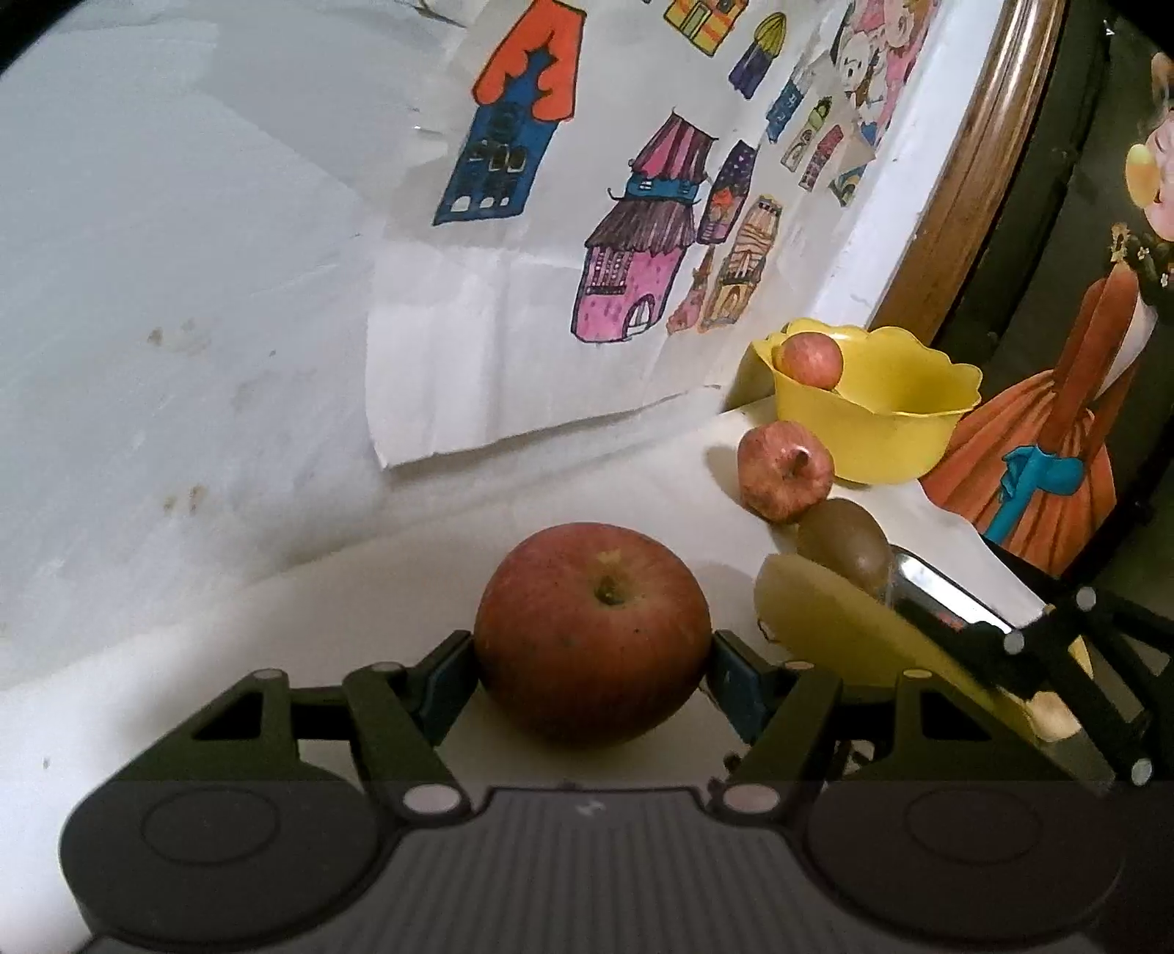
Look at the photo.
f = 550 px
**Which side of the image would the large red apple located at <593, 631> move toward on its way to the brown kiwi, the left or the right?**
right

**To place the large red apple located at <593, 631> at the yellow scalloped bowl located at <903, 432>, would a person move it down or up in the picture?**
up

**Taking the large red apple located at <593, 631> as the fixed target, in which direction, right or left, must the banana travel within the frame?**
left

**So the gripper opens to 0.03 m. Is the large red apple located at <593, 631> too wide for it? True or false?**
true

**in the picture, is the banana down or up relative to the yellow scalloped bowl located at <903, 432>?**
down

**Going by the photo, to move the large red apple located at <593, 631> to where the small apple located at <810, 357> is, would you go right or left?**
right

**Tell me whether the brown kiwi has to head closer to the camera or farther from the camera to reach the large red apple located at <593, 631>.**
closer

**Tell me if the banana is up or down from the small apple located at <810, 357> in this photo.**
down

